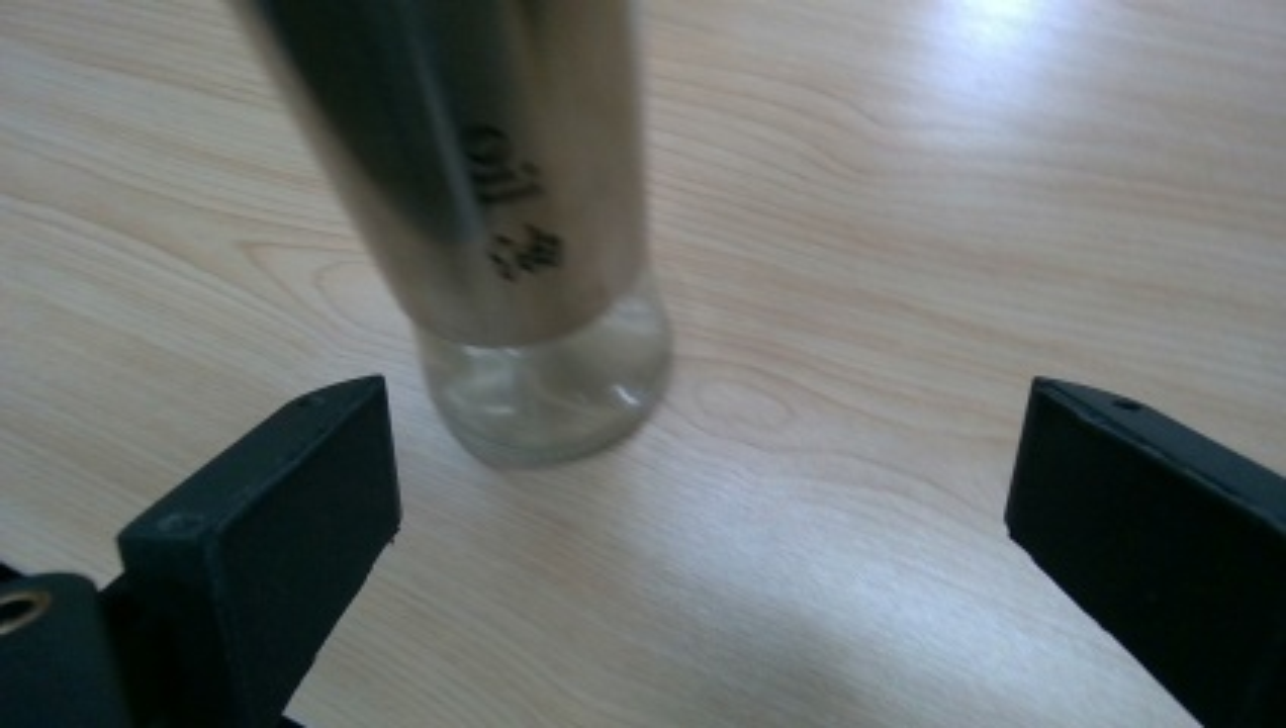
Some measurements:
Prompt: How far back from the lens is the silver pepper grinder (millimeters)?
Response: The depth of the silver pepper grinder is 87 mm.

